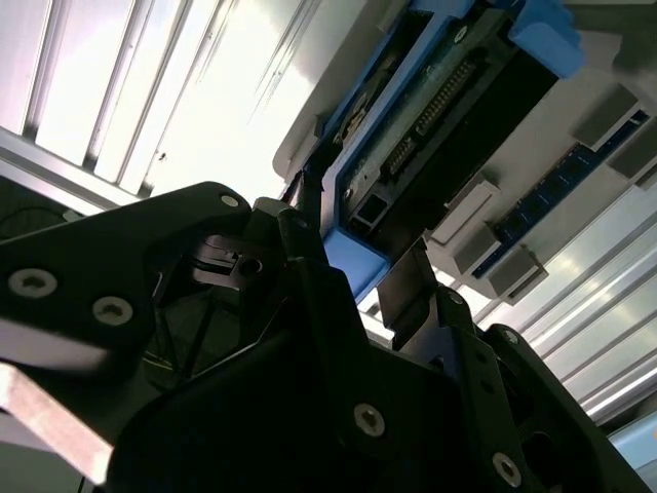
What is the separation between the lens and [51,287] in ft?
0.20

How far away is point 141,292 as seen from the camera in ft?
0.23

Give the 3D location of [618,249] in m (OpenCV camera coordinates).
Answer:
(0.223, 0.003, 0.307)

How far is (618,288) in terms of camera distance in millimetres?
325

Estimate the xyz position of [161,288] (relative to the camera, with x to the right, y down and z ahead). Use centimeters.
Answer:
(-3.6, 1.0, 9.0)

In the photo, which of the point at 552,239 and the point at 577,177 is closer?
the point at 577,177

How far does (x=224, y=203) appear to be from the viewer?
105 millimetres

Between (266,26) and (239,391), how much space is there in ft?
0.74

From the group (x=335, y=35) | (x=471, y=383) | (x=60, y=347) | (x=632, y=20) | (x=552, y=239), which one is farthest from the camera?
(x=552, y=239)

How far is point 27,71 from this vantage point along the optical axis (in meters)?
0.25

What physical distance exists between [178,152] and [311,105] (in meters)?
0.10

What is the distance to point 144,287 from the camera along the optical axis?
70 mm

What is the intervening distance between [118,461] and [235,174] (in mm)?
246

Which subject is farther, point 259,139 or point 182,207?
point 259,139

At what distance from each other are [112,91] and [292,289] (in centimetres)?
23.3

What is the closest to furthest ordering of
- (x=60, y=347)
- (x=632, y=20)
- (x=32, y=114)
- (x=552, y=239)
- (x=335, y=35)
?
(x=60, y=347)
(x=632, y=20)
(x=335, y=35)
(x=32, y=114)
(x=552, y=239)

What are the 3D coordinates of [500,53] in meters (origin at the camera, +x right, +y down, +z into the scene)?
(0.042, -0.046, 0.096)

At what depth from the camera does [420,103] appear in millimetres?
112

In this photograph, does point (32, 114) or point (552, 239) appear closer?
point (32, 114)

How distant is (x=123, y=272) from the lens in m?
0.07

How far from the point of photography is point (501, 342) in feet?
0.37

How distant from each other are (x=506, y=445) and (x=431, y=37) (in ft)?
0.36

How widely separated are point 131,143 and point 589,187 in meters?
0.31
